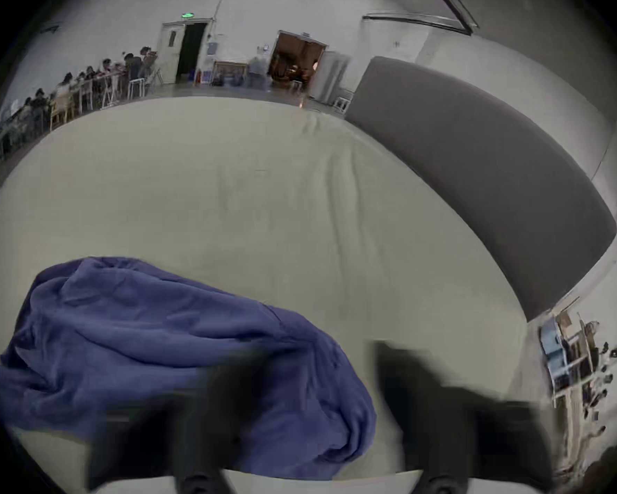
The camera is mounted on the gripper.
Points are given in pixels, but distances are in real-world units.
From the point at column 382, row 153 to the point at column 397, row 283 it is 71.5 cm.
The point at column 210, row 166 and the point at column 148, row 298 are 27.7 cm apart.
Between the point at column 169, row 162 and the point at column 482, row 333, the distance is 70.0 cm.
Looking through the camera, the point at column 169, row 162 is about 30.9 cm away.
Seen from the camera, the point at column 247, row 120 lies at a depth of 57.9 cm.
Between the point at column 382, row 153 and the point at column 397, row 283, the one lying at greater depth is the point at column 382, row 153.
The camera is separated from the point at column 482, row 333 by 26.0 cm.
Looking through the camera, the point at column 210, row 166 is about 33.4 cm away.
